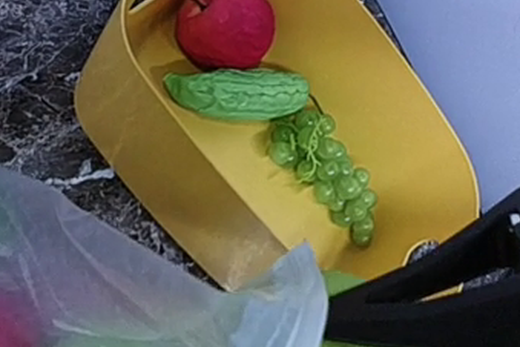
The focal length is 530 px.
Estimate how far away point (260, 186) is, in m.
0.43
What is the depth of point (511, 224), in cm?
14.3
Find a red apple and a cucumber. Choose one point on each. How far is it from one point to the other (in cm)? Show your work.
Red apple: at (224, 28), depth ≈ 38.9 cm
Cucumber: at (261, 94), depth ≈ 41.1 cm
Offset in the image plane ≈ 5.5 cm
Depth offset = 41.1 - 38.9 = 2.2 cm
Total distance = √(offset in the image plane² + depth offset²) = √(5.5² + 2.2²) = 5.9 cm
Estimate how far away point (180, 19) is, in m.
0.41
